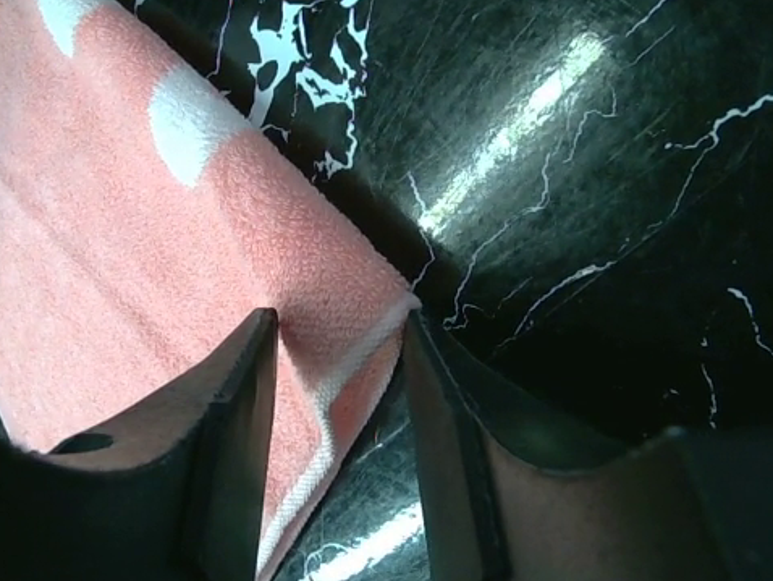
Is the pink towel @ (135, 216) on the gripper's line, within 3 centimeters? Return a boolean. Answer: false
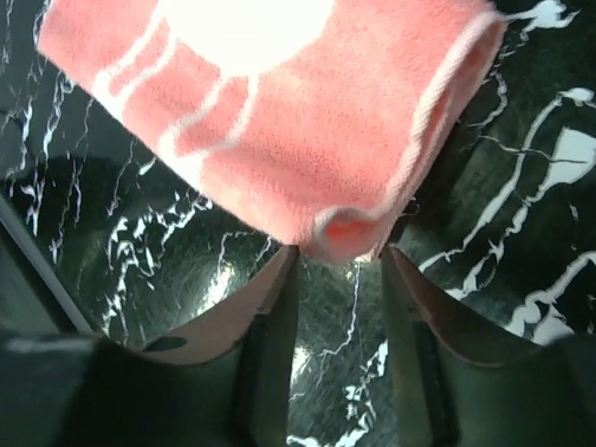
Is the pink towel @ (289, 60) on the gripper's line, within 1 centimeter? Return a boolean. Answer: false
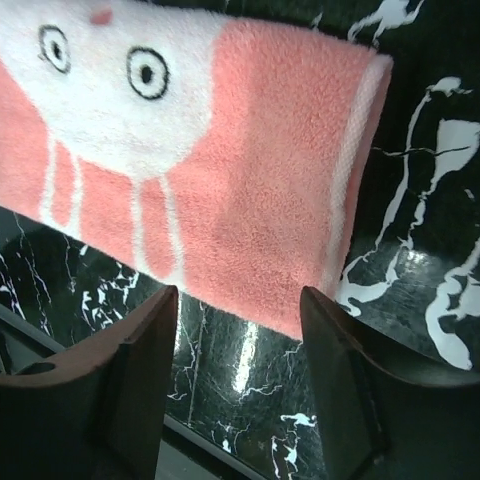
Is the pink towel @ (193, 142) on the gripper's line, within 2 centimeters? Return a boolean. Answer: false
